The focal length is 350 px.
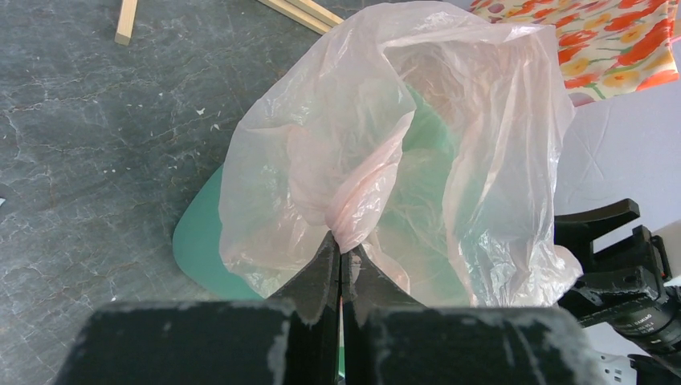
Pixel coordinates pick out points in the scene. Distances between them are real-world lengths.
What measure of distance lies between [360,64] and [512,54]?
0.071 m

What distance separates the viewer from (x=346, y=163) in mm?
151

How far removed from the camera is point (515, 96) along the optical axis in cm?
16.0

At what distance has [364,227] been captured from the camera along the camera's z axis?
129 millimetres

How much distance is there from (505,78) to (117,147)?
37.4 centimetres

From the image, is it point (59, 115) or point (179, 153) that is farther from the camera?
point (179, 153)

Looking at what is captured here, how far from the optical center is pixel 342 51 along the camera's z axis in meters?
0.161

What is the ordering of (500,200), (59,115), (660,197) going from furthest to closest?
(660,197) → (59,115) → (500,200)

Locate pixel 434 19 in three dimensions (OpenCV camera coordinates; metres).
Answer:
(0.042, -0.081, 0.161)

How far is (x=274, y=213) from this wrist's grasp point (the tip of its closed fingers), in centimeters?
3.8

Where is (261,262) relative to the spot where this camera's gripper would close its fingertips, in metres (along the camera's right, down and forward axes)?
(-0.040, 0.016, 0.023)

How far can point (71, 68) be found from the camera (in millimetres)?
341

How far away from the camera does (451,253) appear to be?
0.544ft

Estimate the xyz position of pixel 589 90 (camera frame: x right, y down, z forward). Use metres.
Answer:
(0.238, -0.101, 0.336)

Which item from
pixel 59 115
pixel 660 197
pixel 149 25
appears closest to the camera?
pixel 59 115

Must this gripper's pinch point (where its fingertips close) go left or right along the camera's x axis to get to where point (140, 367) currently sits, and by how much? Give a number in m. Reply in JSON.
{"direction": "left", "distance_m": 0.016}

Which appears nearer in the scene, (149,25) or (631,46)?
(631,46)

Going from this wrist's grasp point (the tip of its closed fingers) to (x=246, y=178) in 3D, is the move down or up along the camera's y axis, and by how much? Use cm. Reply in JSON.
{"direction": "up", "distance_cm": 2.6}

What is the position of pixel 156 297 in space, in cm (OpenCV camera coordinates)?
(-20.8, 11.4, 37.7)

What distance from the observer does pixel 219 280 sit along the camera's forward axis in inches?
15.72

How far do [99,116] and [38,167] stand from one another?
72 millimetres

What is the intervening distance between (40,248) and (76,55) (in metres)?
0.192

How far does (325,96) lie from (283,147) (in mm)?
31

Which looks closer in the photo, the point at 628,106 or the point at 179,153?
the point at 179,153

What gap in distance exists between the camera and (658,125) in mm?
594

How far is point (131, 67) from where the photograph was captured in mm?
375

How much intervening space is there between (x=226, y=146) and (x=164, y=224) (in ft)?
0.395
